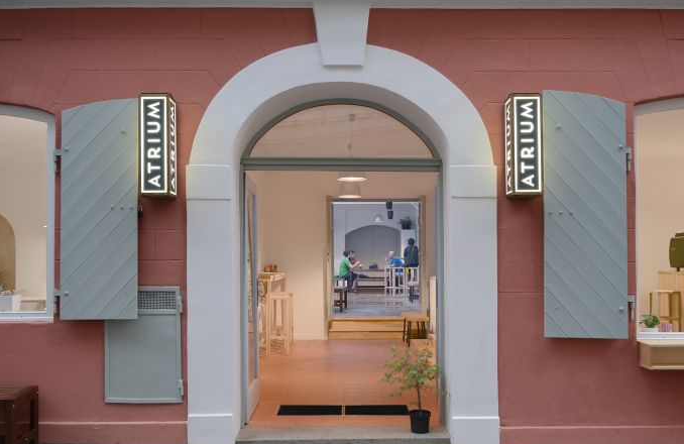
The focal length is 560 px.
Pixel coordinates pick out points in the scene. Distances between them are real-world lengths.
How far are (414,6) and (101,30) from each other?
2.62 metres

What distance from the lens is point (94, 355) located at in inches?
179

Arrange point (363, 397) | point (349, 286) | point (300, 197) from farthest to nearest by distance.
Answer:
point (349, 286)
point (300, 197)
point (363, 397)

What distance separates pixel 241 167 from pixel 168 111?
89 cm

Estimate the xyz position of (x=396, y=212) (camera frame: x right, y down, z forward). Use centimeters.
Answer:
(237, -41, 2400)

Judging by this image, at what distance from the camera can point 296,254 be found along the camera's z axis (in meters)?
10.2

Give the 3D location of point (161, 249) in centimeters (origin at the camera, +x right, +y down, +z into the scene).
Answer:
(-148, 23, 457)

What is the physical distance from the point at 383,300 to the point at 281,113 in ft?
40.5

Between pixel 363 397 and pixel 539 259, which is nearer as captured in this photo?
pixel 539 259

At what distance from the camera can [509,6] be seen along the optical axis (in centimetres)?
468

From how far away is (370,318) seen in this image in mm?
10985

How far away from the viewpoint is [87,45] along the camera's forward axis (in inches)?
184

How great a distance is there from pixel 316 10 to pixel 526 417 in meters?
3.76

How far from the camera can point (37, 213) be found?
5.13 m

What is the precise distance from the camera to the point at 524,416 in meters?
4.51

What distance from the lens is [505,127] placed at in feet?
14.9

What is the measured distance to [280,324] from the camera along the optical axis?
9073 mm

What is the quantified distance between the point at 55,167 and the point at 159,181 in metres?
1.01

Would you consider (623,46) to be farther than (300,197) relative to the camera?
No

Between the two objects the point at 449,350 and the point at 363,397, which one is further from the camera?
the point at 363,397

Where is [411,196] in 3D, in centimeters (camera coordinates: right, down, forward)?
(127, -47, 1026)

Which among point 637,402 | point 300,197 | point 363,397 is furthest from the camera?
point 300,197

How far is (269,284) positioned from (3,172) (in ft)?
13.4
